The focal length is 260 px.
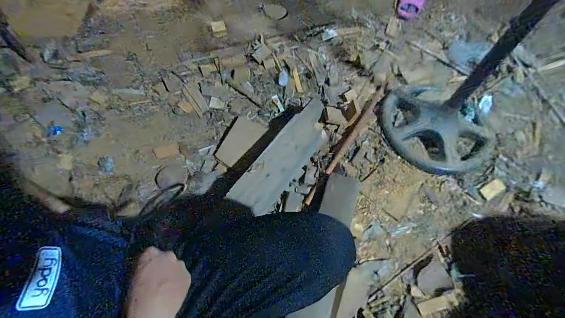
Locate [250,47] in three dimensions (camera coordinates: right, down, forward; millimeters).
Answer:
(-135, -476, 1098)

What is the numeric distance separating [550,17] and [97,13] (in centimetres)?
209.7

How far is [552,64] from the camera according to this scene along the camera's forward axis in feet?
3.692

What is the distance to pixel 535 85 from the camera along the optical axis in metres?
1.080

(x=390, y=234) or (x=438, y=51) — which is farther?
(x=438, y=51)

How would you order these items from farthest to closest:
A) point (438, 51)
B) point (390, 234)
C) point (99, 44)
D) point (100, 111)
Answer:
point (438, 51) > point (99, 44) > point (100, 111) > point (390, 234)

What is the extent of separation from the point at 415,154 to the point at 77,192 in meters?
1.096

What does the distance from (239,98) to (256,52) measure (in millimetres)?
257

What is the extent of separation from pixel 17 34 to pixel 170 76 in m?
0.607

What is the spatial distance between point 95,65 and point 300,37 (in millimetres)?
820

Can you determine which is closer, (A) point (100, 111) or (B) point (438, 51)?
(A) point (100, 111)

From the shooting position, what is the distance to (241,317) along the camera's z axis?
21.93 inches

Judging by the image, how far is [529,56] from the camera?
1131 mm

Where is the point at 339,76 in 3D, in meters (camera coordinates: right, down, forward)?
(0.237, -0.347, 1.078)

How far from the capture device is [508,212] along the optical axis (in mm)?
833

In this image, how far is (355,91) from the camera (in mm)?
1036

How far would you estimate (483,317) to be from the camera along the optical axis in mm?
668

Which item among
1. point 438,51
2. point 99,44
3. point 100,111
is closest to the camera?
point 100,111

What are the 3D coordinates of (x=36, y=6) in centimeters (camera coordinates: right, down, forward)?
(-95.4, -58.9, 99.6)

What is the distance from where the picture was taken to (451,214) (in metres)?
0.826

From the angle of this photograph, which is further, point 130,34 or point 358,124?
point 130,34

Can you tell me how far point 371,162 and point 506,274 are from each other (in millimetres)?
472

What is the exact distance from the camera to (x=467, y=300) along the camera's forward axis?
2.340 ft
